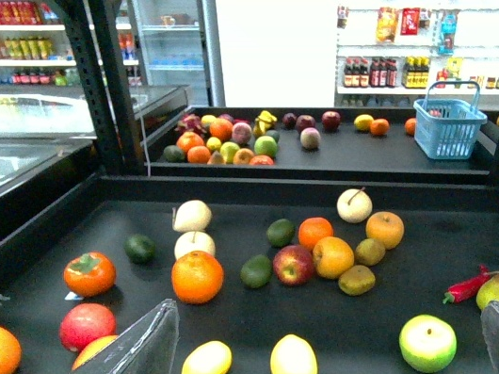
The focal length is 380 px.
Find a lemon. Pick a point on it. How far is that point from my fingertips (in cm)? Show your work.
Where the fingertips would meet: pixel (325, 314), depth ≈ 10.0 cm
Lemon: pixel (293, 363), depth ≈ 53.5 cm
Forward = object depth - fingertip depth = 53.5 - 10.0 = 43.5 cm
Right of the fingertips ≈ -1.2 cm
Down from the fingertips ≈ 16.7 cm
Distance = √(forward² + right² + down²) = √(43.5² + (-1.2)² + 16.7²) = 46.6 cm
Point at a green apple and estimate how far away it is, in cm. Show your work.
Position in the image: (426, 338)
Edge pixels: (399, 343), (456, 343)
Size in the image = 456 - 399 = 57 px
True size ≈ 8.2 cm
Distance from the camera = focal length · true size / size in the image = 380 · 8.2 / 57 = 54.7 cm
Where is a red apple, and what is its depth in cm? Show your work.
Position in the image: (293, 261)
Edge pixels: (273, 269), (313, 261)
Size in the image = √((313 - 273)² + (269 - 261)²) = 41 px
True size ≈ 8.0 cm
Distance from the camera = focal length · true size / size in the image = 380 · 8.0 / 41 = 74.1 cm
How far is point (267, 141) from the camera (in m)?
1.379
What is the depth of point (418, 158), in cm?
140.9
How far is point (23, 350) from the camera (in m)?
0.616
